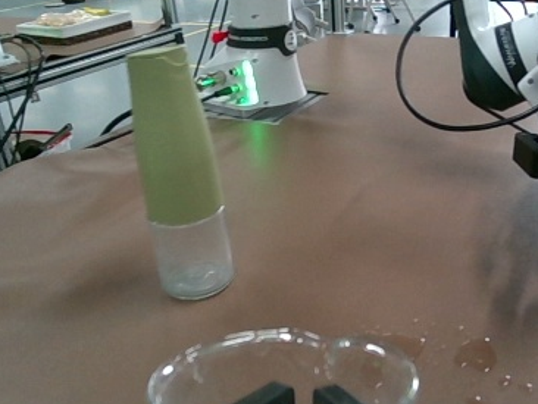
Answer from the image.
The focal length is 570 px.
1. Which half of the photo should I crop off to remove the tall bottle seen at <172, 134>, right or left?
left
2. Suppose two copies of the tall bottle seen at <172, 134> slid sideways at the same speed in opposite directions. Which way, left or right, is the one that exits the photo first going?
left
